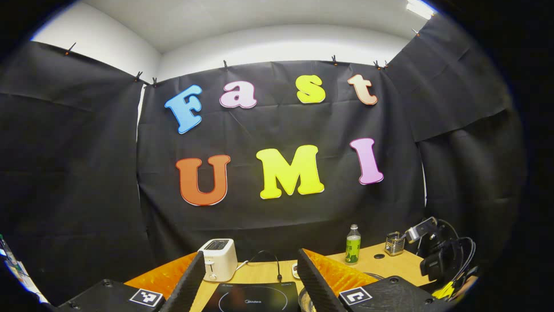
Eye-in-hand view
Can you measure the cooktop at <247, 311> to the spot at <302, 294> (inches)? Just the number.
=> 6.1
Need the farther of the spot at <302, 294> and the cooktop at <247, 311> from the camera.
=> spot at <302, 294>
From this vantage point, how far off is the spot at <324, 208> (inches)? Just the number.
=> 34.7
